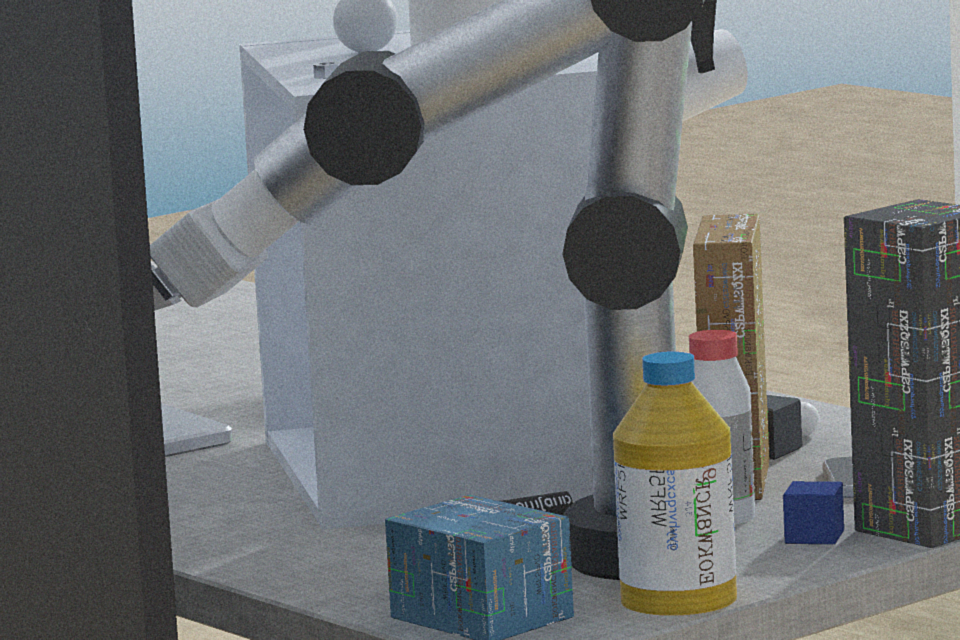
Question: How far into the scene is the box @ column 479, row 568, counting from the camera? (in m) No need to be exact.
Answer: Roughly 2.3 m.

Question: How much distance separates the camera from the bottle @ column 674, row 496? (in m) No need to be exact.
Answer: Roughly 2.4 m.

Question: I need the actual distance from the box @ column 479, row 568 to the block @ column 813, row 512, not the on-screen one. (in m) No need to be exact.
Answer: Roughly 0.3 m.

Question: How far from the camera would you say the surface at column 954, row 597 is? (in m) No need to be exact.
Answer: Roughly 5.0 m.

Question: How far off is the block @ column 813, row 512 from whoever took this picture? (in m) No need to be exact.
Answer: Roughly 2.5 m.

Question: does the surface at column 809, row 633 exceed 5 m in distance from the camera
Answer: No.

